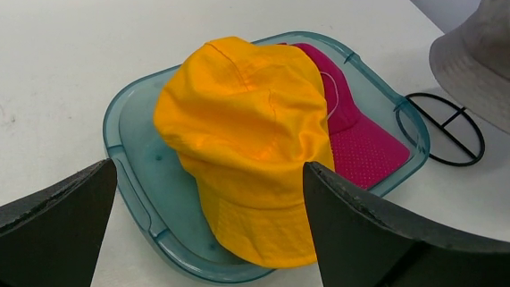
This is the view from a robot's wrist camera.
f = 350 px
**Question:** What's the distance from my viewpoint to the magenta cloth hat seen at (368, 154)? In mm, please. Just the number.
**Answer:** 383

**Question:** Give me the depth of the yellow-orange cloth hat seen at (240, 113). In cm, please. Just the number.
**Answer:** 31.1

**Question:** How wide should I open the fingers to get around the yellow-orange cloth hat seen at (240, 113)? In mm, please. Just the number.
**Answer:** 141

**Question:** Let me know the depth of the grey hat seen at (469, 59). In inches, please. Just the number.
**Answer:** 16.2

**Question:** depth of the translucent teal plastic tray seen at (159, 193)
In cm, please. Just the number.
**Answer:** 40.9

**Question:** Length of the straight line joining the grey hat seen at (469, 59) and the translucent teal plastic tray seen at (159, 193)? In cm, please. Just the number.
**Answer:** 39.8

